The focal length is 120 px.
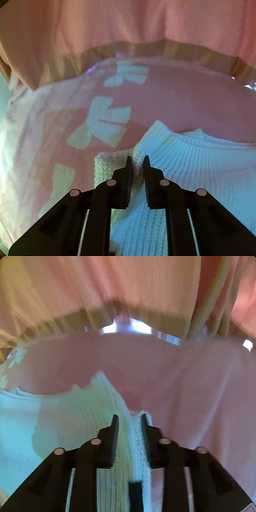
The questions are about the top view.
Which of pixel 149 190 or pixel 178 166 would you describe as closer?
pixel 149 190

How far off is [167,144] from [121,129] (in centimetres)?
7.5

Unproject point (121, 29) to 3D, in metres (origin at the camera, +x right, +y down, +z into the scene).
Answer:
(-0.019, -0.207, 0.191)

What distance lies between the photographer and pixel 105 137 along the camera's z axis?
0.181m

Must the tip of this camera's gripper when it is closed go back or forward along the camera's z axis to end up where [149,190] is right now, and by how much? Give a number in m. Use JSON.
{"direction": "back", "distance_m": 0.058}

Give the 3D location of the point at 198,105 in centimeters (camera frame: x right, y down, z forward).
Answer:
(13.2, -4.4, 19.6)

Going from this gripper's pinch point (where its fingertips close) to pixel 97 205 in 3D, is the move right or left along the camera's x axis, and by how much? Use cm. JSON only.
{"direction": "left", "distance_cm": 2.8}

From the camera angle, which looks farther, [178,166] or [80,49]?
[80,49]

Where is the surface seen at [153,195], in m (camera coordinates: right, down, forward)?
(0.016, 0.045, 0.069)

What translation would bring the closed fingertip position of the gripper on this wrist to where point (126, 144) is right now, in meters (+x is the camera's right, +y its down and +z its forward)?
(-0.012, -0.011, 0.040)

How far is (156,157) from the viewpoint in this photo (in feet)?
0.458

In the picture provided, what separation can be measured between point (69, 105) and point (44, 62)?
0.538 feet

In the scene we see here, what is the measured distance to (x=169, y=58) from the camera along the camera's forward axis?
0.262 m

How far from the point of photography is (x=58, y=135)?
0.194 m

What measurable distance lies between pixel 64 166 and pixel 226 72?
0.447 meters

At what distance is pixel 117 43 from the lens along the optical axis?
0.225 metres

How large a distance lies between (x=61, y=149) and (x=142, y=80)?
0.212 meters

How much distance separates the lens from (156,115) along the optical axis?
19.4cm

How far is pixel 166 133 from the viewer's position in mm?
146

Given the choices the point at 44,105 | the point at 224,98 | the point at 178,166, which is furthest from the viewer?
the point at 44,105

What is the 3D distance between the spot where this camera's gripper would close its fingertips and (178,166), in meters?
0.053

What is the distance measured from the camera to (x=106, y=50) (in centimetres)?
24.5

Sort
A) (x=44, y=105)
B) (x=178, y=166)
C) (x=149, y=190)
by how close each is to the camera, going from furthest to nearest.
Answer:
(x=44, y=105) → (x=178, y=166) → (x=149, y=190)

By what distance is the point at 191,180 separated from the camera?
0.122 meters

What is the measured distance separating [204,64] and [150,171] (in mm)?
317

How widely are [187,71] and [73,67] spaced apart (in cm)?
29.4
